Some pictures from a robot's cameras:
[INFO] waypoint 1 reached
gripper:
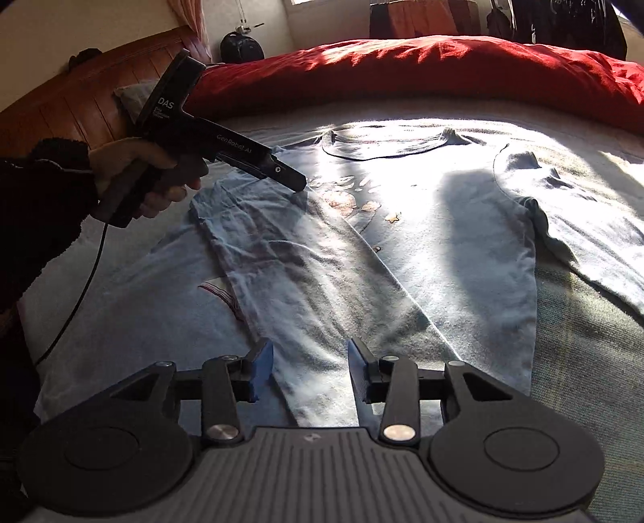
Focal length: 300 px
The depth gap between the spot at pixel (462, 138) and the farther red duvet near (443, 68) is one hundred fifty-two millimetres.
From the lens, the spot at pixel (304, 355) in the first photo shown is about one hundred sixty-seven millimetres away.
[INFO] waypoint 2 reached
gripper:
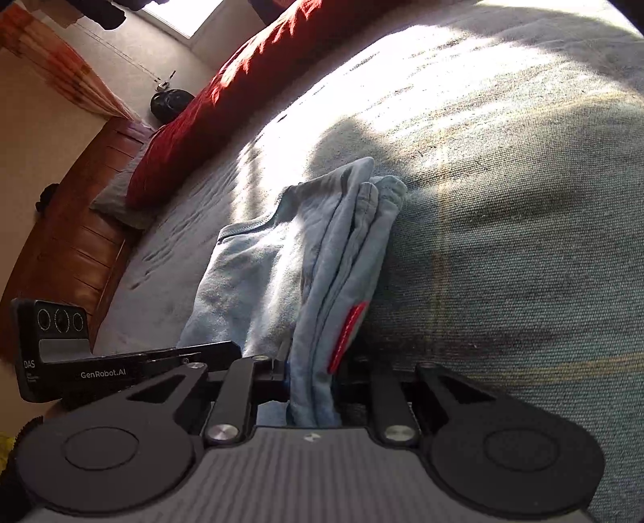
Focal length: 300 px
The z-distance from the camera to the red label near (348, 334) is one hundred eleven millimetres.
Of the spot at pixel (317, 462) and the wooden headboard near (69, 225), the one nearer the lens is the spot at pixel (317, 462).
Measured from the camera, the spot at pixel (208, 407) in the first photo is sixty-seven millimetres away.
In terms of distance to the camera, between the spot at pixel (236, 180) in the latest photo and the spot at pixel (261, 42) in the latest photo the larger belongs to the spot at pixel (261, 42) in the latest photo.
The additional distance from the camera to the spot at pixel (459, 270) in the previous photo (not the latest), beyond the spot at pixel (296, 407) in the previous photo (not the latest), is thirty-six millimetres.
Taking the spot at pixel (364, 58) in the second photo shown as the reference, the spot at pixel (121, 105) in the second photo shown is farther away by one thousand fifteen millimetres.
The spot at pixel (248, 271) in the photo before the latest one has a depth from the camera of two hundred thirty-eight millimetres.
